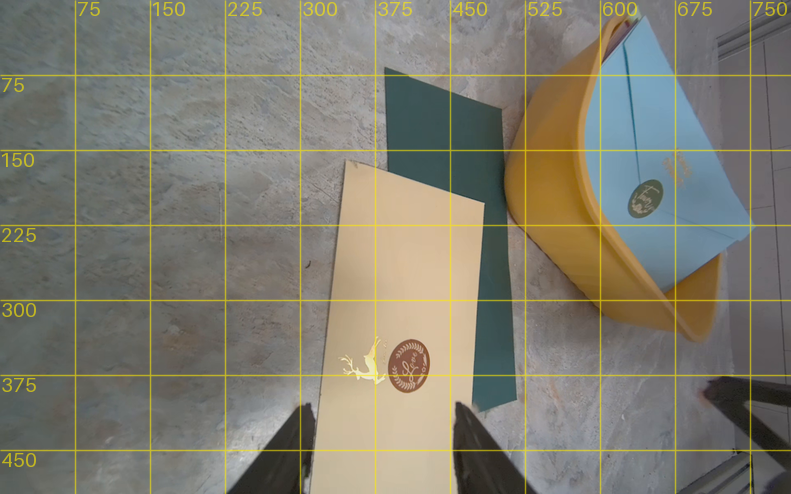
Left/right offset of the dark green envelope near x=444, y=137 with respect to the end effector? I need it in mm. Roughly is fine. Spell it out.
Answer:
right by forty-one millimetres
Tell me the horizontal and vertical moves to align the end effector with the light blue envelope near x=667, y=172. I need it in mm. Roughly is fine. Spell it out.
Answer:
right by two hundred twenty-nine millimetres and up by forty-four millimetres
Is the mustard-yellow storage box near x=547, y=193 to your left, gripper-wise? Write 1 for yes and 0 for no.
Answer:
0
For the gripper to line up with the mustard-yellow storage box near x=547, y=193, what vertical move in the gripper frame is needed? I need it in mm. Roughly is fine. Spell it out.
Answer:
up by forty millimetres
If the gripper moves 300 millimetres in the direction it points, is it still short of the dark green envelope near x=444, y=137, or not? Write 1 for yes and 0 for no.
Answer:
0
